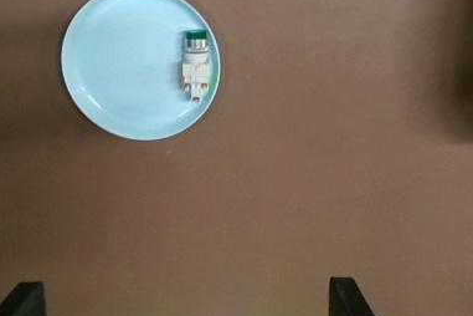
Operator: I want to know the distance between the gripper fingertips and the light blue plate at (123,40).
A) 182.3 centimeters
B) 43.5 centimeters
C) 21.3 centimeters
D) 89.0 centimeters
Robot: B
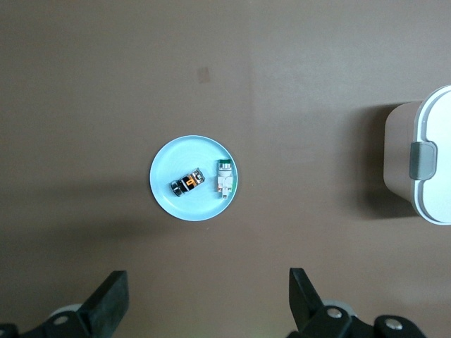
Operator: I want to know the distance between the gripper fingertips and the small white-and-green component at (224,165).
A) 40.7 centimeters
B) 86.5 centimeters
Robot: A
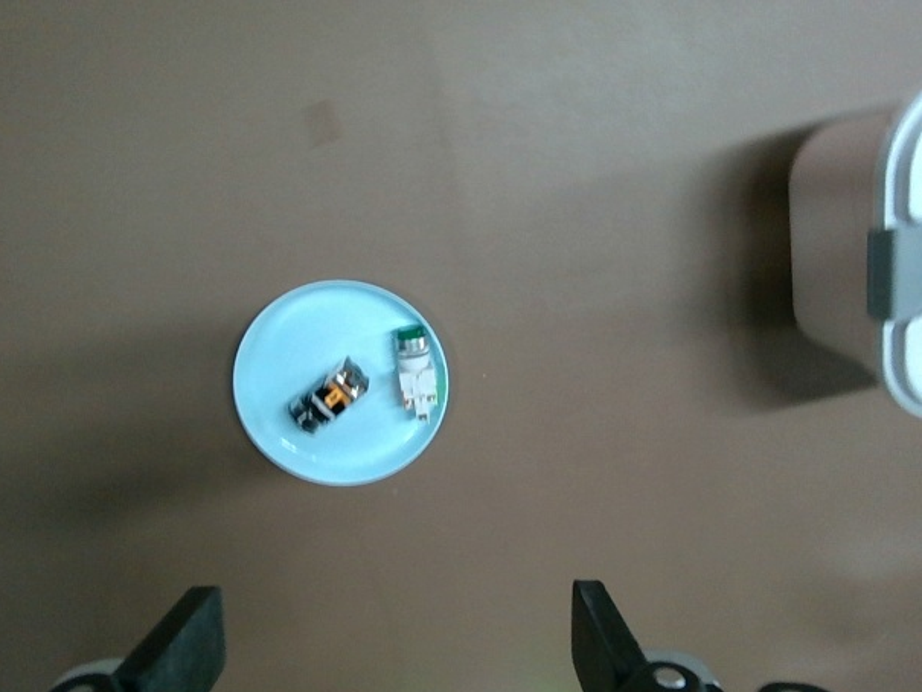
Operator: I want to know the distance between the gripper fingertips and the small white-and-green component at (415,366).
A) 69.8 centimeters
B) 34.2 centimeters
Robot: B
